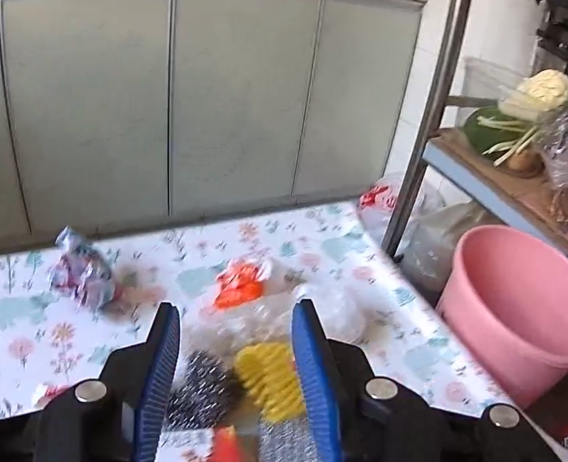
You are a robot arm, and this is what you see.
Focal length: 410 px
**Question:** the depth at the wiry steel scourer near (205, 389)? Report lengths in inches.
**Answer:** 10.4 inches

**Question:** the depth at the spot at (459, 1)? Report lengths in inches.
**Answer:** 23.3 inches

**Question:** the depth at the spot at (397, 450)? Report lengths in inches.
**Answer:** 2.5 inches

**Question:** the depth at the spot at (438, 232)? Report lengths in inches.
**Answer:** 30.1 inches

